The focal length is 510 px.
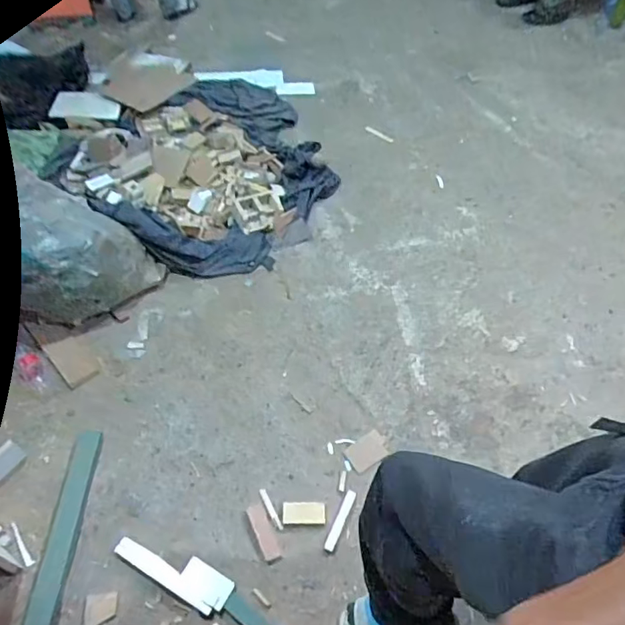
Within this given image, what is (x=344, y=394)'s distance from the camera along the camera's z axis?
1.422 meters

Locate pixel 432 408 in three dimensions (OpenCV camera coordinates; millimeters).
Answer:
(329, 265, 1398)

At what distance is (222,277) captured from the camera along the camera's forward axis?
5.308ft

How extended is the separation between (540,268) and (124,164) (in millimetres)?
1477

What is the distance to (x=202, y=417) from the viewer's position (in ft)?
4.505

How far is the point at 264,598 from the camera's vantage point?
112.1cm

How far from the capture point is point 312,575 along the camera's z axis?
3.795ft

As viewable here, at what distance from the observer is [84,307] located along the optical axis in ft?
4.810

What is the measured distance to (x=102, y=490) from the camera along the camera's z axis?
4.033 ft

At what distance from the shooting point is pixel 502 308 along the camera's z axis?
1.623 meters

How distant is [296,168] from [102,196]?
0.682m

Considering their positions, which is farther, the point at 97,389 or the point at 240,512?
the point at 97,389

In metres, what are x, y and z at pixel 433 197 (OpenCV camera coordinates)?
(0.455, -0.433, 1.910)

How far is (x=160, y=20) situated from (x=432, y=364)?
208.4cm

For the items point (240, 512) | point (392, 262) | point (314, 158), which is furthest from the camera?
point (314, 158)

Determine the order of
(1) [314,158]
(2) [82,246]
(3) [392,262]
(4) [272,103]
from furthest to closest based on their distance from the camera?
(4) [272,103] > (1) [314,158] > (3) [392,262] > (2) [82,246]

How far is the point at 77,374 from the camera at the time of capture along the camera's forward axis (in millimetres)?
1430

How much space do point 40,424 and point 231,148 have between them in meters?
1.143

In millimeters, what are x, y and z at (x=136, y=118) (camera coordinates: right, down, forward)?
(-660, -730, 1908)

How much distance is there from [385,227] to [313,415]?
74.5 cm

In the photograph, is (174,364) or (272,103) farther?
(272,103)

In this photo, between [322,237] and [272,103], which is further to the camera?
[272,103]

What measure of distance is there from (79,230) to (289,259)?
0.633m
